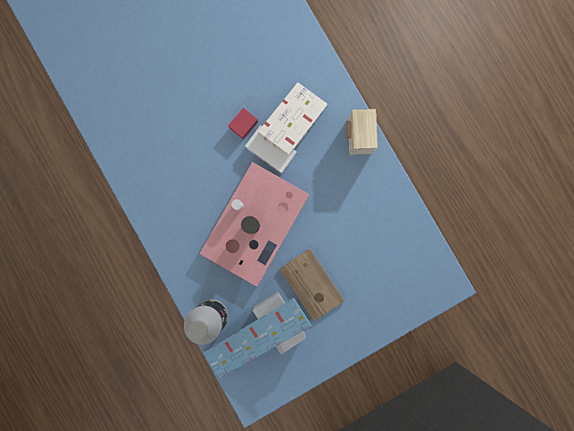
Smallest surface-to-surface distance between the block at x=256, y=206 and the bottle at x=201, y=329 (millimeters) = 63
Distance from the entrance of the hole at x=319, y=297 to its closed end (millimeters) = 8
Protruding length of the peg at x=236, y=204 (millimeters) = 39
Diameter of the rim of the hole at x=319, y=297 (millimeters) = 19
